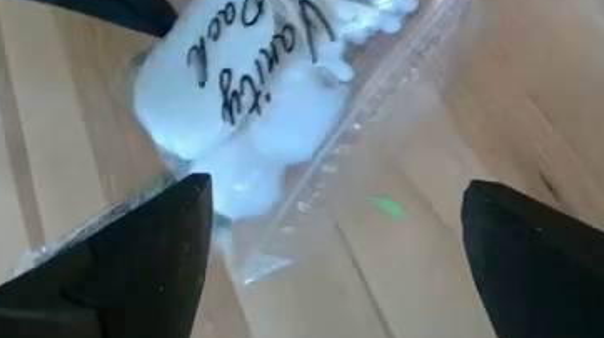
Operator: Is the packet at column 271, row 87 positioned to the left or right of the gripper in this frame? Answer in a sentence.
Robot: That's left.
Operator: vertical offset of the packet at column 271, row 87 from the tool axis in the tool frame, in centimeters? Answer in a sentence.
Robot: It's 0.8 cm up.
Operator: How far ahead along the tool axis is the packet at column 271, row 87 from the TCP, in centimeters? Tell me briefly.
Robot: Around 4.4 cm forward.
